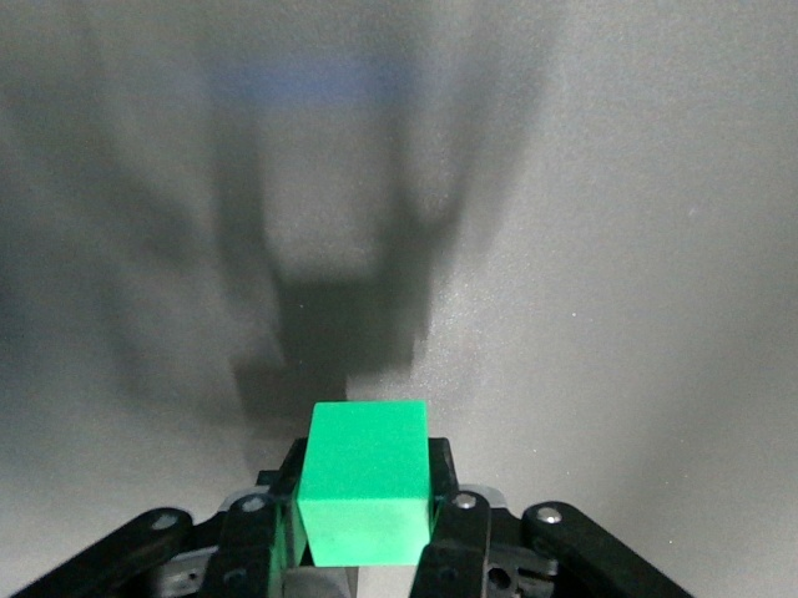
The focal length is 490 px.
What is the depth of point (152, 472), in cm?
21.0
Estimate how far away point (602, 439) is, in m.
0.208
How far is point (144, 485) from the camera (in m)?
0.215
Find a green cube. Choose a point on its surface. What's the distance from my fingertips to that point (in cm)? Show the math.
Where the fingertips would meet: at (372, 486), depth ~ 16.4 cm
Green cube: at (365, 481), depth ~ 12.8 cm
Forward = object depth - fingertip depth = 12.8 - 16.4 = -3.6 cm
Right of the fingertips ~ 0.1 cm
Down from the fingertips ~ -1.5 cm
Straight-line distance = sqrt(forward**2 + right**2 + down**2) = sqrt((-3.6)**2 + 0.1**2 + (-1.5)**2) = 3.9 cm
